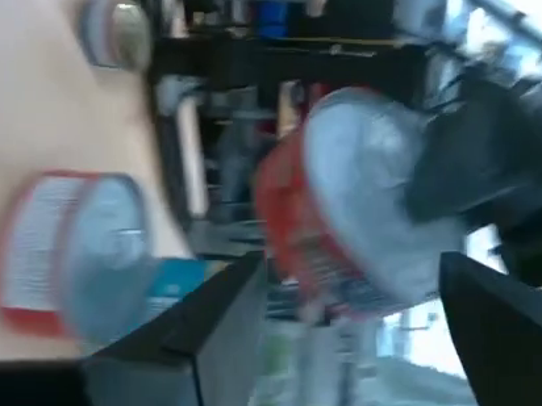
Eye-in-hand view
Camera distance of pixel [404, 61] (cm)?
Somewhere near 53.0 cm.
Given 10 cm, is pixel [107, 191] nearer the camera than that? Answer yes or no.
No.
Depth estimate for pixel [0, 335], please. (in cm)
Looks like 19.7 cm.
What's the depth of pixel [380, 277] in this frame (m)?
Its depth is about 0.157 m.
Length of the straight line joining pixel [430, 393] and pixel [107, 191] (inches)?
~59.0 in
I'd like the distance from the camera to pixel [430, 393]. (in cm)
Its depth is about 141.0 cm.
